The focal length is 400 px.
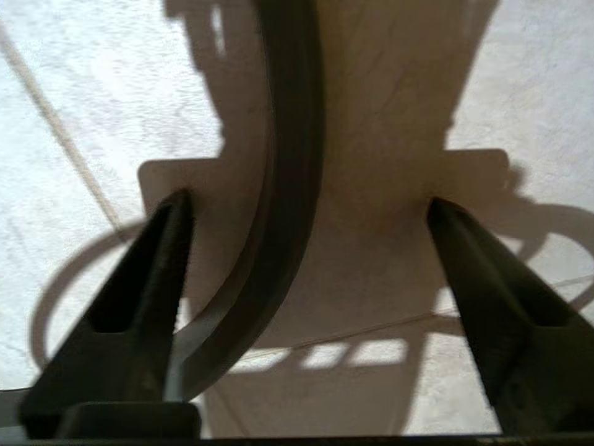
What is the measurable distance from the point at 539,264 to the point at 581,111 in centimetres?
6.0

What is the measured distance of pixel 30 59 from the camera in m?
0.10

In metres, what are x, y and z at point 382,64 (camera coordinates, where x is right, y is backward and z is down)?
(0.023, -0.108, -0.043)

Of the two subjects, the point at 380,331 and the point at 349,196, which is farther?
the point at 380,331

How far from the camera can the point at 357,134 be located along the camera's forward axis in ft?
0.39

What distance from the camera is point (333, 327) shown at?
6.37 inches

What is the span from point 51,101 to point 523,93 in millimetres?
130

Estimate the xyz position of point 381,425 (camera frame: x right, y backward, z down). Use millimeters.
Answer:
(42, -201, 102)

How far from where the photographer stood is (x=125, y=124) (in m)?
0.11

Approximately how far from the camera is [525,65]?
108mm

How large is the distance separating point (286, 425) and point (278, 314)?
0.248 ft

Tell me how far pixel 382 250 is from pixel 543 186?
55 millimetres

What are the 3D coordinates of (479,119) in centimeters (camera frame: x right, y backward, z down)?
(5.3, -11.8, -3.0)

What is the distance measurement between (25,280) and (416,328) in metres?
0.15

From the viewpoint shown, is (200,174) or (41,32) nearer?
(41,32)

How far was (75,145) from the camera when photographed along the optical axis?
4.40 inches

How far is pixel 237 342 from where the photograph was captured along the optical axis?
0.13m

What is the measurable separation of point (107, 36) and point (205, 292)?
0.09 m

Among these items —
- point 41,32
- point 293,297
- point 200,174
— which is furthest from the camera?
point 293,297

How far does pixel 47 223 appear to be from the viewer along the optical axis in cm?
12.5

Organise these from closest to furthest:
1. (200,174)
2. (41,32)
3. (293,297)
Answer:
(41,32), (200,174), (293,297)

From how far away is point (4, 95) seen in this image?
10.3cm
